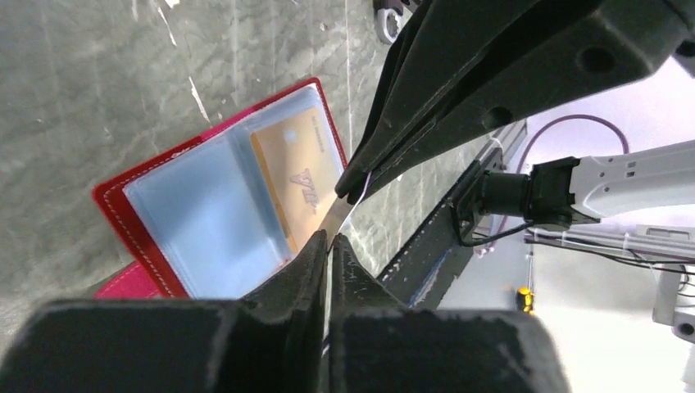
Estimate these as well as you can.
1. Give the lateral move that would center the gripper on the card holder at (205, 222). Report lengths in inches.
2.7 inches left.
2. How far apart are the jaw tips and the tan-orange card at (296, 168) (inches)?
~3.5 inches.
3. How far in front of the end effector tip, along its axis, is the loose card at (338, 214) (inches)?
~0.6 inches.
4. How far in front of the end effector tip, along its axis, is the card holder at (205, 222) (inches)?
~1.1 inches.
